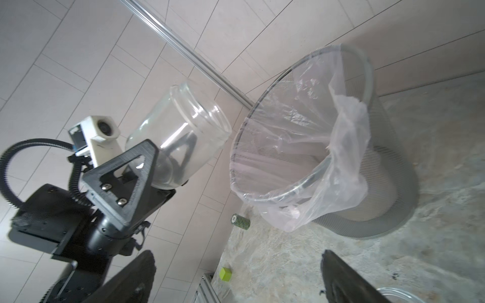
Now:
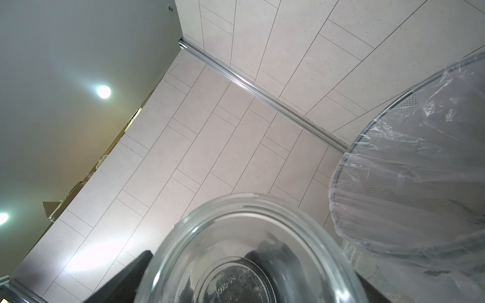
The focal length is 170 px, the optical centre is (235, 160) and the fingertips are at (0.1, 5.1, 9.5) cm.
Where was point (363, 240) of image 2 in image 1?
[244, 193]
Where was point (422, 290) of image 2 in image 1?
[277, 217]
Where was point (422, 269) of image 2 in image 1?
[277, 205]
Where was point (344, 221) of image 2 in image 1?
[237, 178]
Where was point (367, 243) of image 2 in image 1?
[250, 194]
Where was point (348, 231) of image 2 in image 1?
[238, 186]
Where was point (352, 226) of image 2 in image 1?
[242, 181]
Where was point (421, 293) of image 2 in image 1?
[276, 220]
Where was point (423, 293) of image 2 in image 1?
[276, 220]
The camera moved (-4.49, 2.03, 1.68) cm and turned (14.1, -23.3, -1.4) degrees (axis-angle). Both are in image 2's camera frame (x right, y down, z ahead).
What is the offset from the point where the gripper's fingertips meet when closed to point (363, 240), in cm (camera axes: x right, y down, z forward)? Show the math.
In image 1: (244, 193)
Lens distortion: small
With the camera's turn undone = (244, 193) rotated by (-14.1, 23.3, 1.4) degrees = (322, 249)
Parallax in x = 322 - 363 = -41 px
Pixels from centre = 322 - 235 = 87 px
Depth = (focal length × move right - pixels from centre × move ahead) / parallax = (170 × (-4.49) - 87 × 1.68) / (-41) = (-763.3 - 146.16) / (-41) = -909.46 / (-41) = 22.2 cm
Right of the camera ≈ 16.8 cm
Down from the camera ≈ 9.8 cm
From the fingertips = (right, down, depth) - fingertips = (16.8, 9.8, 22.2) - (0.1, 5.1, 9.5) = (16.7, 4.7, 12.7) cm
Between the fingers? no
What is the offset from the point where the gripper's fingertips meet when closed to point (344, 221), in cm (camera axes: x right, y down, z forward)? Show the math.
In image 1: (237, 178)
Lens distortion: small
With the camera's turn undone = (237, 178) rotated by (-14.1, 23.3, 1.4) degrees = (312, 228)
Parallax in x = 312 - 344 = -32 px
Pixels from centre = 312 - 235 = 77 px
Depth = (focal length × move right - pixels from centre × move ahead) / parallax = (170 × (-4.49) - 77 × 1.68) / (-32) = (-763.3 - 129.36) / (-32) = -892.66 / (-32) = 27.9 cm
Right of the camera ≈ 18.0 cm
Down from the camera ≈ 9.4 cm
From the fingertips = (right, down, depth) - fingertips = (18.0, 9.4, 27.9) - (0.1, 5.1, 9.5) = (17.9, 4.3, 18.4) cm
Between the fingers? no
